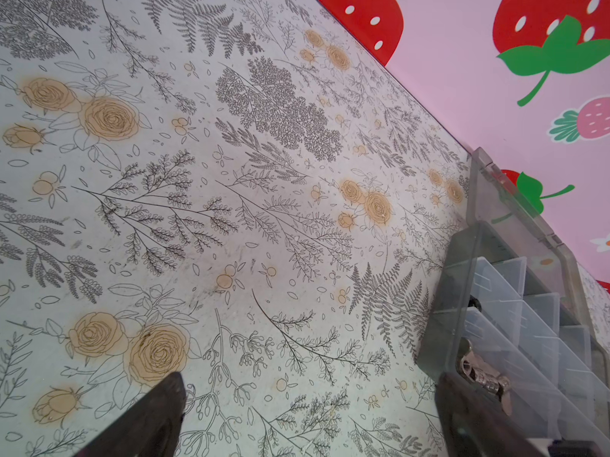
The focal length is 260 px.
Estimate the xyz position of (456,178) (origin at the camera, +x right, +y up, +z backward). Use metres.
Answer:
(0.254, 0.077, -0.424)

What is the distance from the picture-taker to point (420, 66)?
44.1 cm

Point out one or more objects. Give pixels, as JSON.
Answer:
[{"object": "silver winged nut", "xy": [482, 376]}]

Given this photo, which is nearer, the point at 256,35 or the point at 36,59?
the point at 36,59

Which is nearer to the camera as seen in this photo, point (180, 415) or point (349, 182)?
point (180, 415)

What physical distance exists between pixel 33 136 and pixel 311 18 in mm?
359

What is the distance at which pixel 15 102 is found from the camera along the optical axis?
19.9 centimetres

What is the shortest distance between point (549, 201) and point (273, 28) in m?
0.590

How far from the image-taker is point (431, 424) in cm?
25.8

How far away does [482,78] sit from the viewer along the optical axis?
0.414 metres

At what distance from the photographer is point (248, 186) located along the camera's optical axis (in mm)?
257

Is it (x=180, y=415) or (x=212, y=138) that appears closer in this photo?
(x=180, y=415)

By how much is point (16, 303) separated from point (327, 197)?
10.08 inches

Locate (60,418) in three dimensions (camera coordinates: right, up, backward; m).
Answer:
(-0.148, -0.108, -0.155)

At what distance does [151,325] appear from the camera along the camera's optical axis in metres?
0.188

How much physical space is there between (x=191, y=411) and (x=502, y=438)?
0.193 m

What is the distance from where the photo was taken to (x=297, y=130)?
30.7cm

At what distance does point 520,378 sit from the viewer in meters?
0.289
